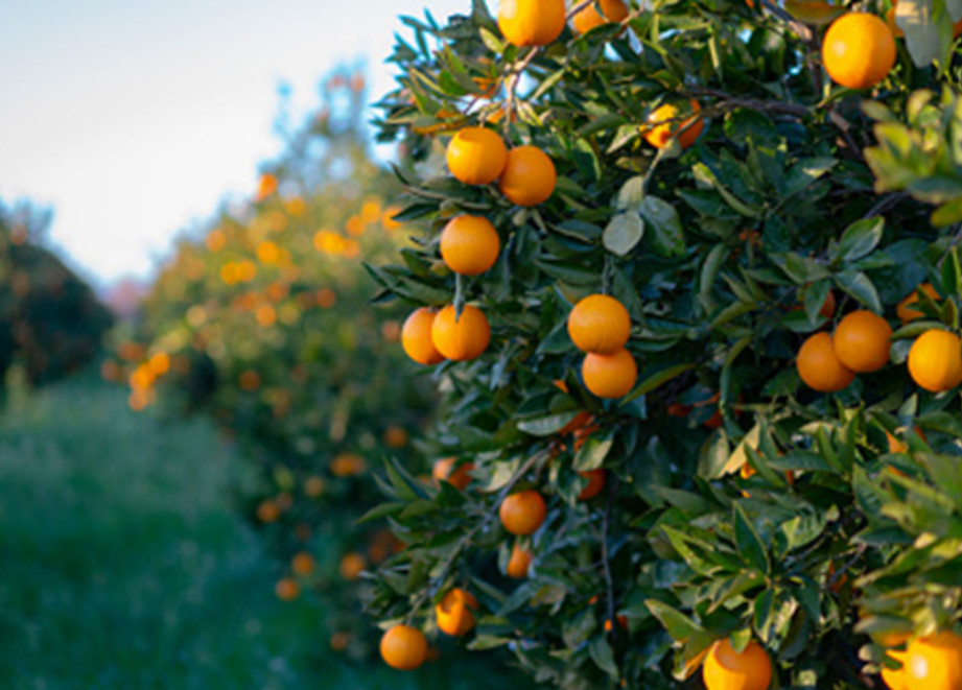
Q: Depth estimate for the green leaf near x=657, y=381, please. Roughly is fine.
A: 5 ft
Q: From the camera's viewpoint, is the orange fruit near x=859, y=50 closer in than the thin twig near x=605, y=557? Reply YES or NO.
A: YES
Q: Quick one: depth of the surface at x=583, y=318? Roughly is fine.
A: 4 ft
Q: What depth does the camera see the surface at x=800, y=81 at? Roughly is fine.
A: 5 ft
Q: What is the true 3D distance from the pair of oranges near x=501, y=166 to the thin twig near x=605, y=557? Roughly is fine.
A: 2 ft
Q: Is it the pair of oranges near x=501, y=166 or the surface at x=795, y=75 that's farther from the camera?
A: The surface at x=795, y=75
